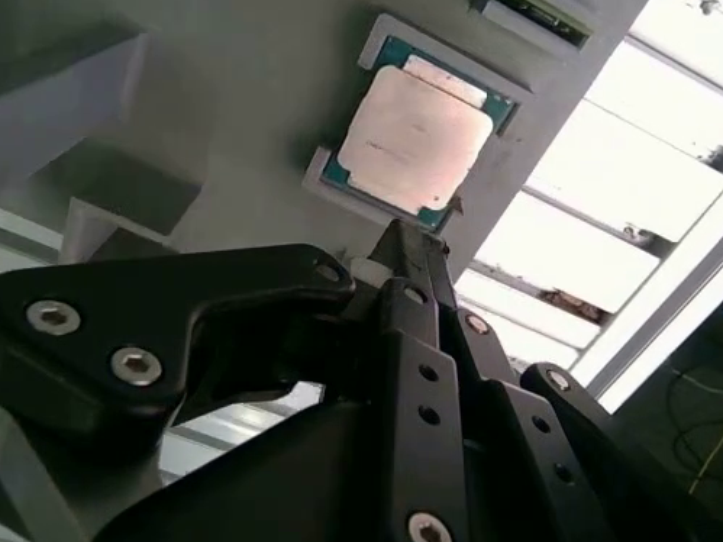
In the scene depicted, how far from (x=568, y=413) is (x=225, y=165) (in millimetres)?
157

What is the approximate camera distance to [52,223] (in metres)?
0.238

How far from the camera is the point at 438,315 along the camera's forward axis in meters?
0.132

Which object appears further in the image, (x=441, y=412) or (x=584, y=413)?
(x=584, y=413)

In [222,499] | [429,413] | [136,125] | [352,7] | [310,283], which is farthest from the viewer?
[136,125]

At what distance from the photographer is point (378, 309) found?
0.118m

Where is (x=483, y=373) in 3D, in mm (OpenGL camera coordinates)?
(23, -20, -110)

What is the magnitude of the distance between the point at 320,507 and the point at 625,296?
212 millimetres

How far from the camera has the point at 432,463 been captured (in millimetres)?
75

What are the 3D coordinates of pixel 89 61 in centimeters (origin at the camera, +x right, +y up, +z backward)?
(-7.8, 6.0, -16.6)

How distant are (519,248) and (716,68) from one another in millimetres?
93

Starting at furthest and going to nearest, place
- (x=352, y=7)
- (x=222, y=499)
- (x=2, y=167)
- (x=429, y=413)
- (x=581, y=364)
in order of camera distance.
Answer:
1. (x=581, y=364)
2. (x=352, y=7)
3. (x=2, y=167)
4. (x=429, y=413)
5. (x=222, y=499)

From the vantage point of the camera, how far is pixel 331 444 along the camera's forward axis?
0.081 meters

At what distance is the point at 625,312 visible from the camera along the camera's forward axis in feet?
0.821

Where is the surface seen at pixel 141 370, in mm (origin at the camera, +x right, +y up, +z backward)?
(-28, -13, -72)

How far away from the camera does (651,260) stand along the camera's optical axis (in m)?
0.236

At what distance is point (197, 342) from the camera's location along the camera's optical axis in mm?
93

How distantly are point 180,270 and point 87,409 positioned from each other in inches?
1.29

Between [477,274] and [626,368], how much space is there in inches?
3.52

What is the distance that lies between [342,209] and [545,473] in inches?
6.16

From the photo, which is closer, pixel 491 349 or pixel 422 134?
pixel 491 349

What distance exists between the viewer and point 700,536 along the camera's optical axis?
86mm

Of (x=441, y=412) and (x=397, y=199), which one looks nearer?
(x=441, y=412)
